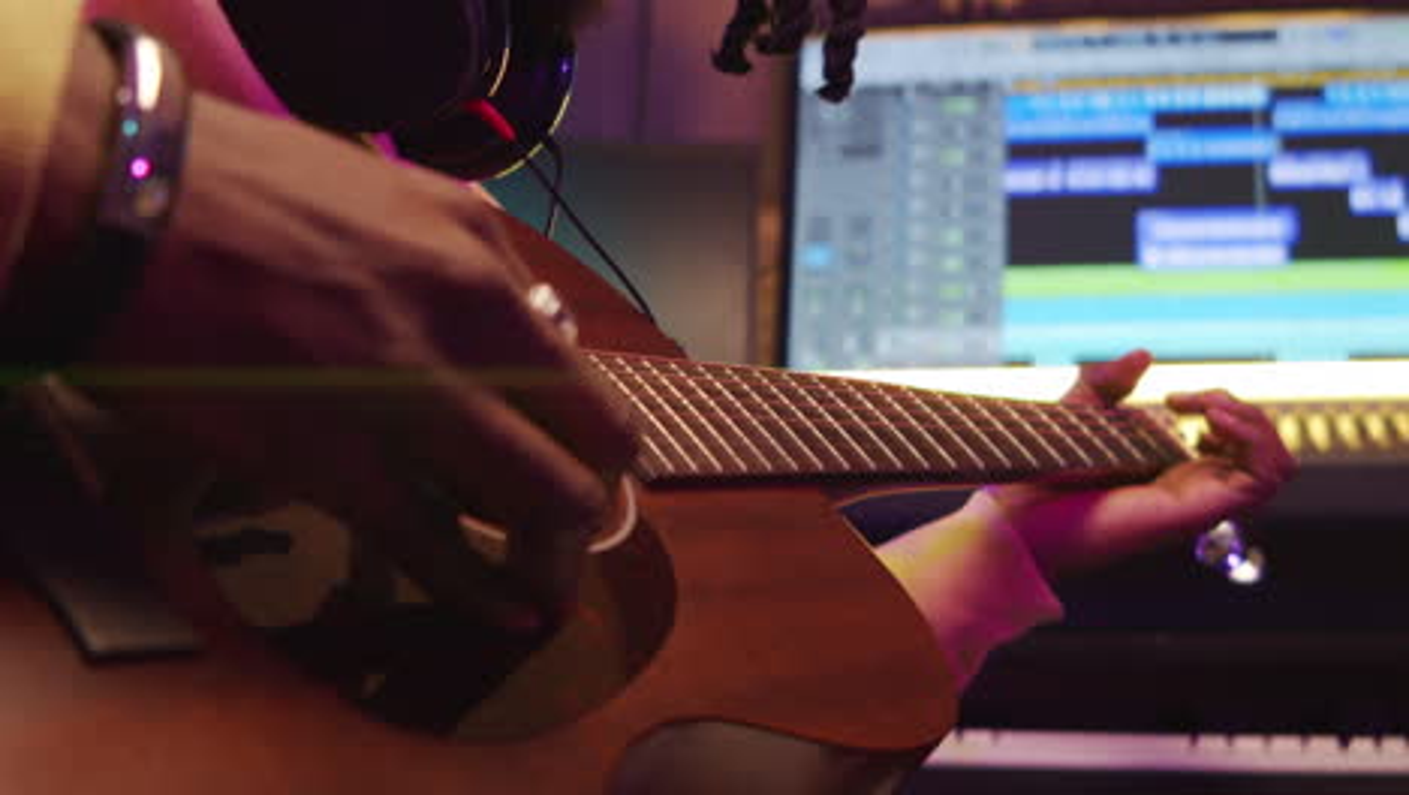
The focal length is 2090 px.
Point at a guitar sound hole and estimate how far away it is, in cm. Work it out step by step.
Location: (435, 639)
Opposite edges: (218, 579), (645, 664)
Size in pixels = sqrt((645 - 218)**2 + (664 - 579)**2) = 435 px
Physical size ~ 10.7 cm
Depth = focal length * physical size / size in pixels = 2090 * 10.7 / 435 = 51.4 cm
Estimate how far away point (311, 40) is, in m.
0.650
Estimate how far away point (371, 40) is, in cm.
64.0
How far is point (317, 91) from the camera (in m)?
0.653
